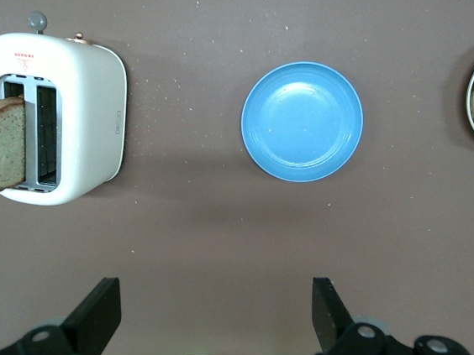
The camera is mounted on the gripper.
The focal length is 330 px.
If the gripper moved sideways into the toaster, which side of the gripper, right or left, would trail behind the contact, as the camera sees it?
Right
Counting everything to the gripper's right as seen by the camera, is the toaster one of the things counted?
No
